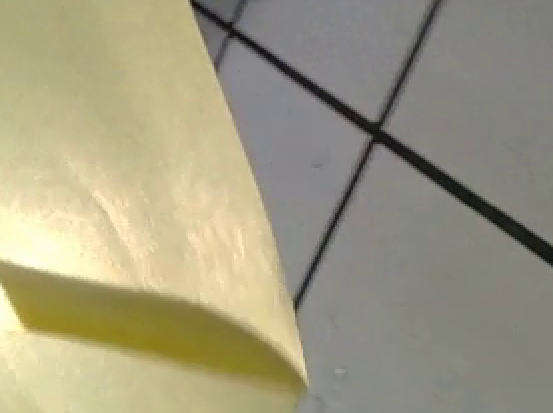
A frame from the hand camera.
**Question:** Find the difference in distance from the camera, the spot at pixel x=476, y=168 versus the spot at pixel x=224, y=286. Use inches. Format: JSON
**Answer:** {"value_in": 4.5}

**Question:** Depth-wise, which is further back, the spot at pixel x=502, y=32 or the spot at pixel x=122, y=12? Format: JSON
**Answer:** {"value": "spot at pixel x=502, y=32"}

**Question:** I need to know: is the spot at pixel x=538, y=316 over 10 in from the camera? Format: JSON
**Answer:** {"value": false}

